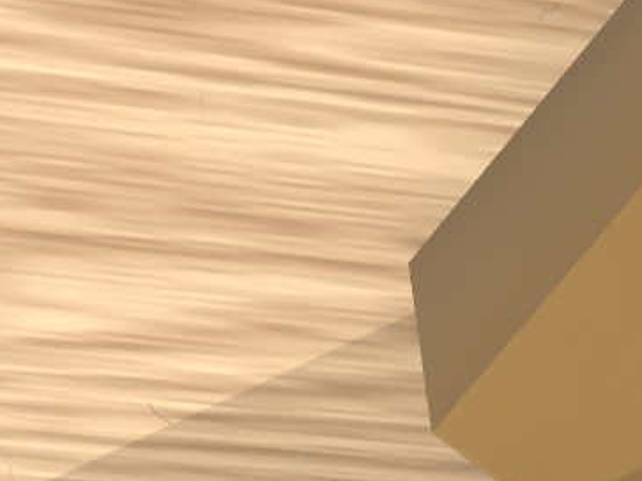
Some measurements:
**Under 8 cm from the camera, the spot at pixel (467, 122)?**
Nope.

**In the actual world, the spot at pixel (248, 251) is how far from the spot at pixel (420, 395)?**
~38 mm.

